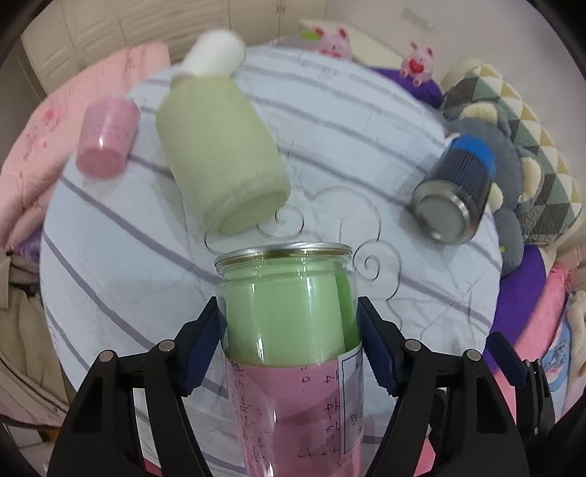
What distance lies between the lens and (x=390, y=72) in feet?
1.733

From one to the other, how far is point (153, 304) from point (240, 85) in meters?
0.254

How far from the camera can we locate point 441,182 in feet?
0.440

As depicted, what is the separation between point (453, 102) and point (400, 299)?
85.1cm

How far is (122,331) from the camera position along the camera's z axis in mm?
125

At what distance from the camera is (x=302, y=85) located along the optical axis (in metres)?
0.232

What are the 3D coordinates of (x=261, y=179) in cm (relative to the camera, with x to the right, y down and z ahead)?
(-1.4, -3.3, 11.9)

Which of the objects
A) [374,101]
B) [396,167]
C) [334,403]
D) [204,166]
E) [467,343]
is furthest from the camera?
[374,101]

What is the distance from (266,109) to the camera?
0.209 meters

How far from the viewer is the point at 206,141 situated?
116mm

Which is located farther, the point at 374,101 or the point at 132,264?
the point at 374,101

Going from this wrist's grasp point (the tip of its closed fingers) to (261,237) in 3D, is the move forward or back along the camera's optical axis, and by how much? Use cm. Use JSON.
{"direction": "forward", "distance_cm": 3.1}

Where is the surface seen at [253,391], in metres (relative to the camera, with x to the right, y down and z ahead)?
(-0.014, 0.060, 0.076)

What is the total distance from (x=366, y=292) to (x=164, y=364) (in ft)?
0.442

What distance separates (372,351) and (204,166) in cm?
12.7

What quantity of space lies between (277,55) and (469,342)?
1.433 feet

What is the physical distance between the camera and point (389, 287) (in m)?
0.155

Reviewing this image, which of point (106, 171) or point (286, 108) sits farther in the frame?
point (286, 108)

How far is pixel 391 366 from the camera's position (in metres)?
0.066

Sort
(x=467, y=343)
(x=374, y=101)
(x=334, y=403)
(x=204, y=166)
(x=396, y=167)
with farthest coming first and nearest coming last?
(x=374, y=101) → (x=396, y=167) → (x=467, y=343) → (x=204, y=166) → (x=334, y=403)

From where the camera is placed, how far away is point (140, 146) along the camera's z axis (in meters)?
0.184

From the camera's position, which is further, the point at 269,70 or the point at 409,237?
the point at 269,70

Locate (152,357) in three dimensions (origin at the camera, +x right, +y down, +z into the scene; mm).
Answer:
(-50, 43, 64)

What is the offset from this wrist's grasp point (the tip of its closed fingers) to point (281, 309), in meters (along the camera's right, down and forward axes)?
(-0.002, -0.009, -0.048)

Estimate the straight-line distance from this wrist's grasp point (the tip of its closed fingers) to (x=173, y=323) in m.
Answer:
0.082

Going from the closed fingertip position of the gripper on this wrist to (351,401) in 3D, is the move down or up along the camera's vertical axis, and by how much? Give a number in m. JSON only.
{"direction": "down", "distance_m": 0.033}

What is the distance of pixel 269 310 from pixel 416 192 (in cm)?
15.1
